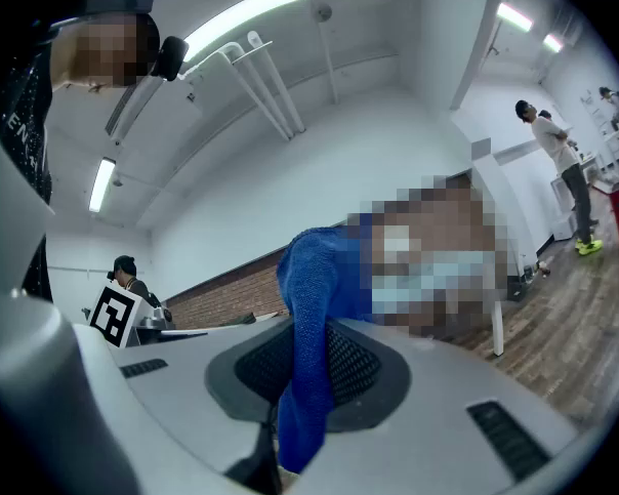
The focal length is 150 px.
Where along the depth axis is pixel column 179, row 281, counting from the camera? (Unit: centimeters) 225.9
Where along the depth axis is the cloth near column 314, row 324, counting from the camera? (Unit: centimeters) 9.5
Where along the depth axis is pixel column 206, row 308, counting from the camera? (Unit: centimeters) 217.7
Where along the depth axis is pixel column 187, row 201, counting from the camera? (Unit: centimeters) 237.6
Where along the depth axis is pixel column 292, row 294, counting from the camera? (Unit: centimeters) 10.4
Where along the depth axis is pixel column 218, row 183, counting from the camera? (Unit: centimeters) 213.9
